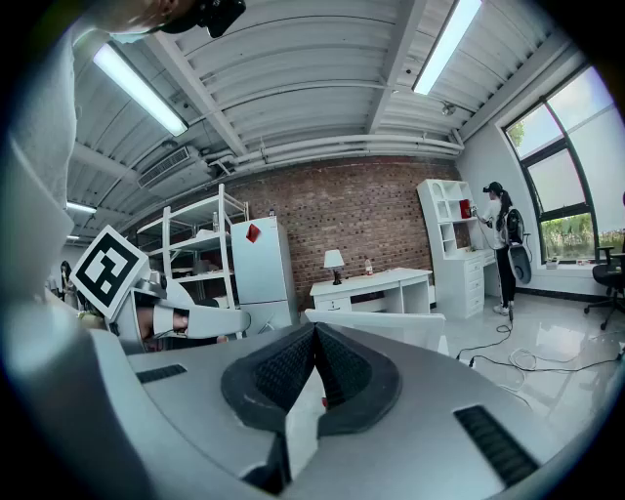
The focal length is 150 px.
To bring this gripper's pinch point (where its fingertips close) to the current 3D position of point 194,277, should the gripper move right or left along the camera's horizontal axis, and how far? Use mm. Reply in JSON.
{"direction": "left", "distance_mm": 1316}

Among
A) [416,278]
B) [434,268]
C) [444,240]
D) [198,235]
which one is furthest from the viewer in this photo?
[434,268]

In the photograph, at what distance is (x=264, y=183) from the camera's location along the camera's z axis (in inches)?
82.16

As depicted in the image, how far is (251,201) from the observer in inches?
81.67

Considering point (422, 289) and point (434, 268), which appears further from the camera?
point (434, 268)

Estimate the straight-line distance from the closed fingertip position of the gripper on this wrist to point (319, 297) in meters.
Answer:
1.23

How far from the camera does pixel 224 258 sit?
135.4cm

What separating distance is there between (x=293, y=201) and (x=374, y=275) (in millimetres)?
1484

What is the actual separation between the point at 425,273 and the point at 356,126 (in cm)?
225.9

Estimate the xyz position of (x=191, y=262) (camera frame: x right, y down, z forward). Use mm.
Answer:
(-2045, 178, 2006)

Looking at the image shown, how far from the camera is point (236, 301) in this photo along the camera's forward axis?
5.025ft

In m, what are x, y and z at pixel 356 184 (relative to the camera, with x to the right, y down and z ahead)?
(0.610, -1.000, 2.028)

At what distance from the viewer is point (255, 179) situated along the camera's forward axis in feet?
6.89

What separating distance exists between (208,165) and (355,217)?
227.0 cm

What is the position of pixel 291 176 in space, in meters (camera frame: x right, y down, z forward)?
(-0.369, -1.143, 2.075)

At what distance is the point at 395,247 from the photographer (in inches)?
76.80

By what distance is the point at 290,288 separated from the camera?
5.314ft

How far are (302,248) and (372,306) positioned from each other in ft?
3.85

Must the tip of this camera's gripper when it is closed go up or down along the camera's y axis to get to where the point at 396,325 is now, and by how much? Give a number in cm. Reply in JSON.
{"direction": "down", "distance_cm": 13.7}

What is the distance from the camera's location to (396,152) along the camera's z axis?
6.384 feet

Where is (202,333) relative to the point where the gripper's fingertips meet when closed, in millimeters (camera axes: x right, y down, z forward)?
(-99, 24, 0)

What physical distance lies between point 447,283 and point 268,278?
2.25m

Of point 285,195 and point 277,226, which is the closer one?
point 277,226

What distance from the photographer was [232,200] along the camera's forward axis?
1.67 m

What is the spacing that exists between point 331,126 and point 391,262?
2191 millimetres

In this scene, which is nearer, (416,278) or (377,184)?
(416,278)

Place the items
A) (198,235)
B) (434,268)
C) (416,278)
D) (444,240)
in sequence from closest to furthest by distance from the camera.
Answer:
1. (416,278)
2. (198,235)
3. (444,240)
4. (434,268)
